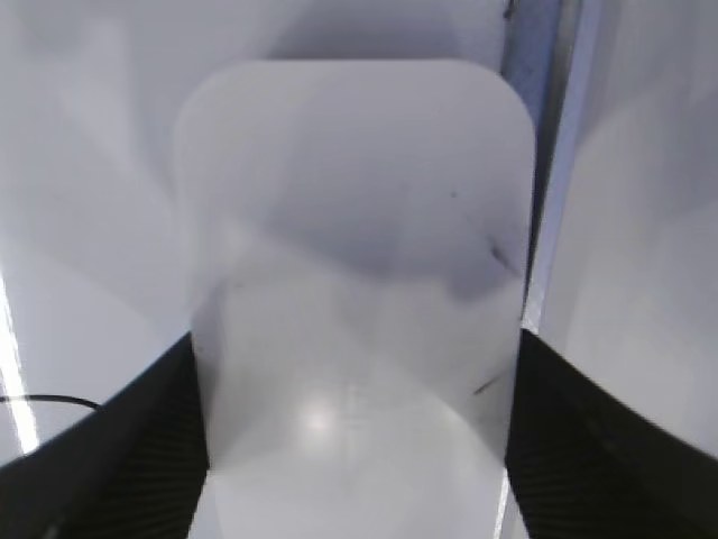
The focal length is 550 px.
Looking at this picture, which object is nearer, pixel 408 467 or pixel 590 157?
pixel 408 467

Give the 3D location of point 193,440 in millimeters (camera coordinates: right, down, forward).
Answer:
(-31, 35, 102)

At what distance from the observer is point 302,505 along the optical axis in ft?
0.368

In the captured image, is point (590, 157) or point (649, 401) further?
point (649, 401)

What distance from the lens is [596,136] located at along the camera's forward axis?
12.8 centimetres

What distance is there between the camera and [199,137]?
0.295 feet

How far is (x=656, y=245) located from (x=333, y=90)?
0.099m

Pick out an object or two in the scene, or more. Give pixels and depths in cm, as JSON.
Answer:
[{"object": "eraser", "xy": [360, 259], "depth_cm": 9.6}]

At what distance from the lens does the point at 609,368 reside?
15.7 centimetres

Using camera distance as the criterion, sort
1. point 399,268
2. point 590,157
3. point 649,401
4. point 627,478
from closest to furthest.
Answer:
point 627,478
point 399,268
point 590,157
point 649,401

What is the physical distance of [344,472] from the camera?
0.109 metres

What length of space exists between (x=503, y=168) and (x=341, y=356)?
0.144 feet

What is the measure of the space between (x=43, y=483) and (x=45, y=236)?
7.0 centimetres

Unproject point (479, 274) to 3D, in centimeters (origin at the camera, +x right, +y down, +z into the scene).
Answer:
(2.1, 0.5, 9.7)

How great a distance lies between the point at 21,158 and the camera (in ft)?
0.379

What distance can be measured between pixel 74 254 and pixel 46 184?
0.054ft

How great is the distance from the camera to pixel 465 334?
0.101 m

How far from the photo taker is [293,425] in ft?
0.348
